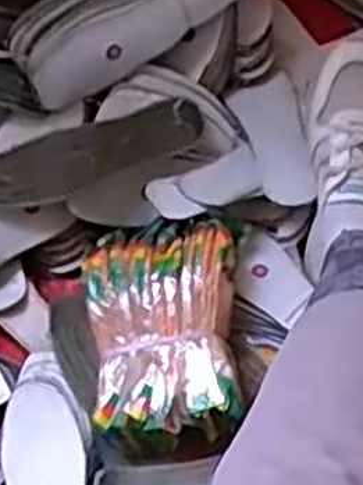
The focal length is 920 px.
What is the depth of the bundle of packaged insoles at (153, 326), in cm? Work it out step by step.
Edge pixels: (159, 223), (177, 458)
Real span ~ 21.0 cm
Span in pixels = sqrt((177 - 159)**2 + (458 - 223)**2) = 236 px
Depth = focal length * real span / span in pixels = 920 * 21.0 / 236 = 81.9 cm
